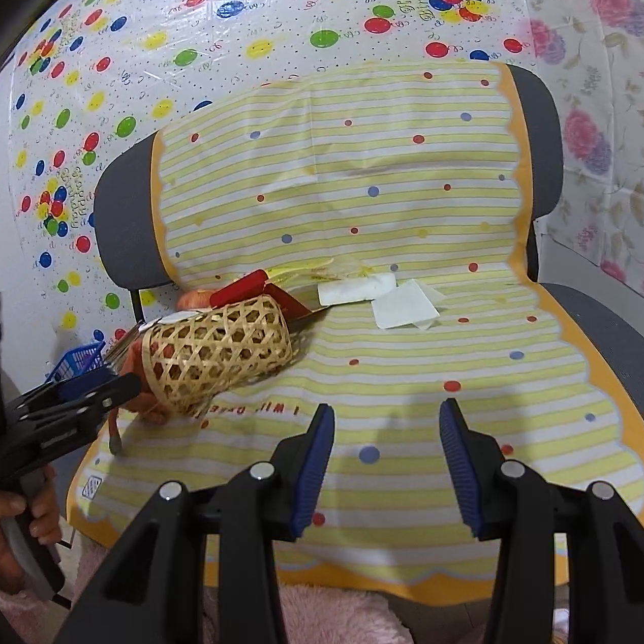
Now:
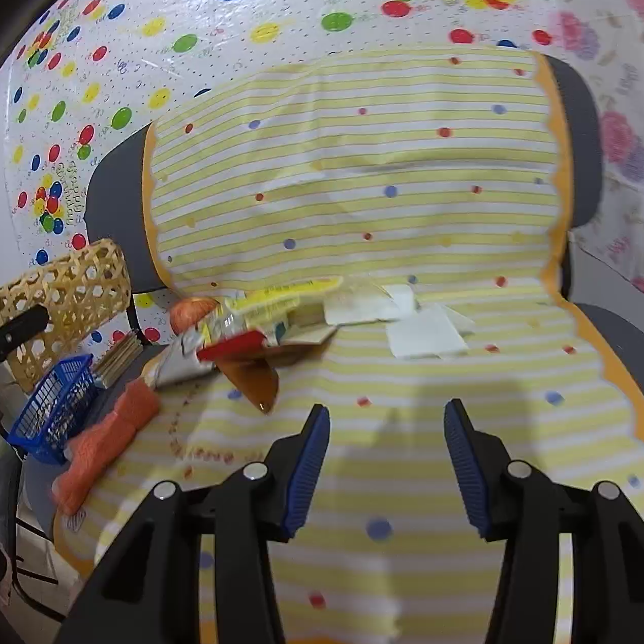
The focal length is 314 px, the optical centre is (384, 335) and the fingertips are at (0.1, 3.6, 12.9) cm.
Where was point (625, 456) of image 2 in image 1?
[582, 398]
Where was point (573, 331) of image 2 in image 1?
[536, 304]
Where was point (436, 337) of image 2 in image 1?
[413, 309]
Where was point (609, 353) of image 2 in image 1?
[567, 319]
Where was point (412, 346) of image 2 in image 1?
[394, 319]
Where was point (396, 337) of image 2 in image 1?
[379, 311]
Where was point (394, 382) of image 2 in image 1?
[380, 347]
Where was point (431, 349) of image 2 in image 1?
[410, 320]
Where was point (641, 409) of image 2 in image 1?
[594, 361]
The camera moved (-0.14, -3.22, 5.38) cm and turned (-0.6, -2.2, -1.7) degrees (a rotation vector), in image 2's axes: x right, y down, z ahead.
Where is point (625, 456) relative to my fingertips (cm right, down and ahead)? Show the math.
Same point in image 1: (582, 398)
Lens distortion: too large to triangulate
Estimated depth: about 16.6 cm
Right of the camera: about 17.6 cm
Down from the camera: about 8.8 cm
Offset = (right, down, depth) - fingertips = (17.6, 8.8, 16.6) - (0.1, 3.6, 12.9) = (17.5, 5.2, 3.7) cm
Between the fingers? no
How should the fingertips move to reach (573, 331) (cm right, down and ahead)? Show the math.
Same point in image 1: (536, 304)
Lens distortion: too large to triangulate
Estimated depth: about 29.8 cm
Right of the camera: about 20.6 cm
Down from the camera: about -0.5 cm
Offset = (right, down, depth) - fingertips = (20.6, -0.5, 29.8) - (0.1, 3.6, 12.9) = (20.5, -4.1, 16.9) cm
Between the fingers? no
